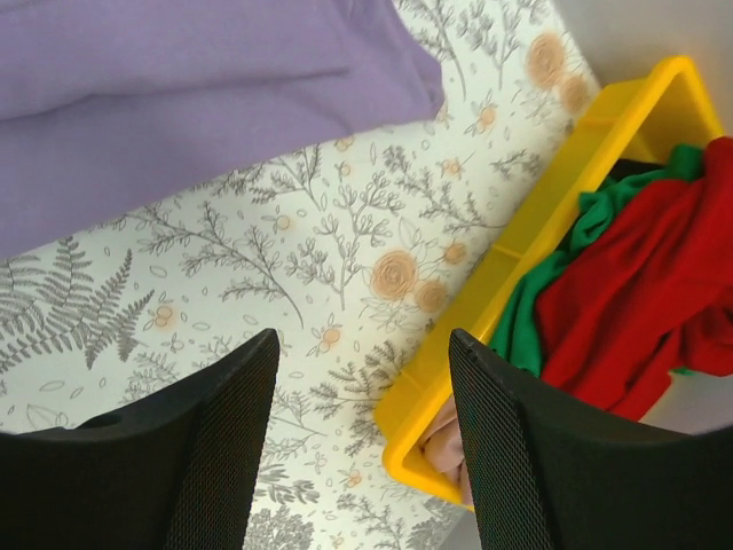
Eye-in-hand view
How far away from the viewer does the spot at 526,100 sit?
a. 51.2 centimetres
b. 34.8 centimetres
b
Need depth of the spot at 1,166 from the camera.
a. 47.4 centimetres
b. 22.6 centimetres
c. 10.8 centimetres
b
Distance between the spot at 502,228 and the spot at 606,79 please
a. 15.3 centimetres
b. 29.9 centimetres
a
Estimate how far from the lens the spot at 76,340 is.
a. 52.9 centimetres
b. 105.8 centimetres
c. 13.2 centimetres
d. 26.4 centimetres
d
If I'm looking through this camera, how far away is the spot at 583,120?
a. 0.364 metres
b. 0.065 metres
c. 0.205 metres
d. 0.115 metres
a
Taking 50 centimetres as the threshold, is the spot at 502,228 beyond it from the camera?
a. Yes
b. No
b
